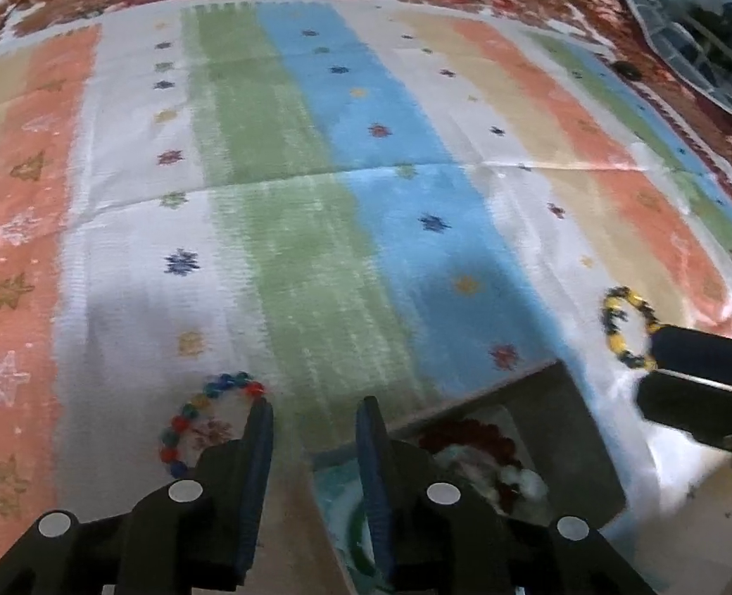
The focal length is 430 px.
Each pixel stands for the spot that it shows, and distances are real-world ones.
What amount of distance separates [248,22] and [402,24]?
239mm

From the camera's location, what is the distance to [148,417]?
21.5 centimetres

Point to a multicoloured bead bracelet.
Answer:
(208, 413)

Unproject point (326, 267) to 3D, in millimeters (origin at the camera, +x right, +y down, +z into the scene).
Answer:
(-27, -21, 300)

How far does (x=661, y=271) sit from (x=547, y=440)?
0.289 m

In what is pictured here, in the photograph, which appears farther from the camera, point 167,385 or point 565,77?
point 565,77

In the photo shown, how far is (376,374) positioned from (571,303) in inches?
7.12

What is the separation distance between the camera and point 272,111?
383 mm

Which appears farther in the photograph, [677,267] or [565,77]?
[565,77]

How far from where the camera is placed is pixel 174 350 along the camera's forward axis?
242 millimetres

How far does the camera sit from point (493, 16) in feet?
2.375

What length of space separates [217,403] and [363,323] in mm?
107

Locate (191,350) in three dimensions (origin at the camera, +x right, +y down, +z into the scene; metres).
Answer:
(-0.105, 0.032, 0.245)

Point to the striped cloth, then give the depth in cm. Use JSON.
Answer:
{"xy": [307, 181], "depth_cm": 34.0}

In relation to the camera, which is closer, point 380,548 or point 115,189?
point 380,548

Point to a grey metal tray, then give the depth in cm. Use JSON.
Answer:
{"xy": [574, 427], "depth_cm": 20.7}

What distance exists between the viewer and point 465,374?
0.276m

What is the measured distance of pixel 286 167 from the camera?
1.128 feet

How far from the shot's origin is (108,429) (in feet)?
0.665

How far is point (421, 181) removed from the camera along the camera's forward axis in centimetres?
36.8

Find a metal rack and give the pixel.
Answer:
[729, 54]
